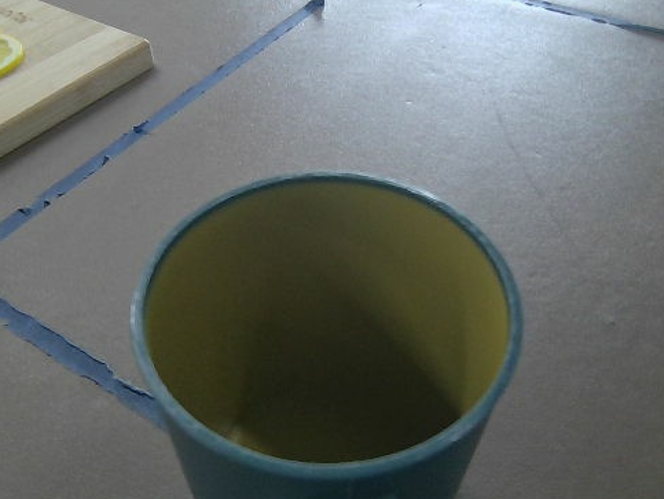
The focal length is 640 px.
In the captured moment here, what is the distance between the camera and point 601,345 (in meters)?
0.249

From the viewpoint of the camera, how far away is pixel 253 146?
0.339 meters

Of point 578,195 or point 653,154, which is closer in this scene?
point 578,195

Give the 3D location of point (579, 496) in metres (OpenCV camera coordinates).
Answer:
(0.079, 0.079, 0.205)

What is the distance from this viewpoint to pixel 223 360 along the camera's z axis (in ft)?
0.604

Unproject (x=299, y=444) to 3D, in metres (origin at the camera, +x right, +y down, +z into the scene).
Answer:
(-0.011, 0.065, 0.210)

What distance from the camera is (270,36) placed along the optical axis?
426 mm

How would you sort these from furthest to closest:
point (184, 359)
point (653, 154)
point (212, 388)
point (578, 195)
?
point (653, 154) > point (578, 195) > point (212, 388) > point (184, 359)

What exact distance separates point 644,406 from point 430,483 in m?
0.140

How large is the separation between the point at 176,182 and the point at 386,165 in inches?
4.19

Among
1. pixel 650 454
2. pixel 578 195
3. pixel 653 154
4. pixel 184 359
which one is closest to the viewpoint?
pixel 184 359

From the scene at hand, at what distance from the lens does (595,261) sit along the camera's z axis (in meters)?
0.281

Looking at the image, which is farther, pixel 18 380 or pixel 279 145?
pixel 279 145

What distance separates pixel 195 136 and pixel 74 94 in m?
0.076

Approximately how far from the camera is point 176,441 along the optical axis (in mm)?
127

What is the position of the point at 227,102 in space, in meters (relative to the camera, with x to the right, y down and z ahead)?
(-0.060, -0.085, 0.369)

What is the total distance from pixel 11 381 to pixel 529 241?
8.73 inches

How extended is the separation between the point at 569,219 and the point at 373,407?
0.148m

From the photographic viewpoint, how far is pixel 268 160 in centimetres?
33.1

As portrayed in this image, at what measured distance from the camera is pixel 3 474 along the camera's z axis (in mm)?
207

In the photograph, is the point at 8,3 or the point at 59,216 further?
the point at 8,3

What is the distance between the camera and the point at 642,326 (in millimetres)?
256

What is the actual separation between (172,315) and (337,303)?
53mm
